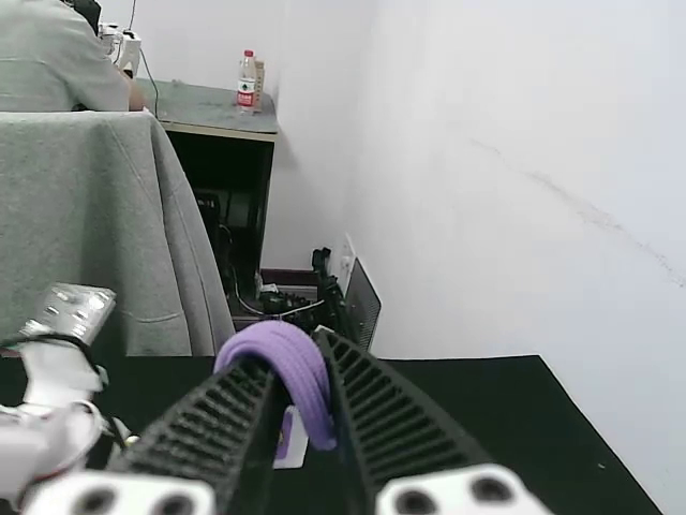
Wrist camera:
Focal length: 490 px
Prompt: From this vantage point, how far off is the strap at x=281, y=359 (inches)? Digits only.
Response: 4.4

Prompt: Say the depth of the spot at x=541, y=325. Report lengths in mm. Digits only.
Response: 730

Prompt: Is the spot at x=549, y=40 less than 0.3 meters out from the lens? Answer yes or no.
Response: no

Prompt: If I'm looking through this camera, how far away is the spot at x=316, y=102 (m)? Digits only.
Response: 1.711

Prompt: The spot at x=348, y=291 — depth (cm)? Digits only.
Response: 163.0

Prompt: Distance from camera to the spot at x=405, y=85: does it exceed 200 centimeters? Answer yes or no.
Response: no

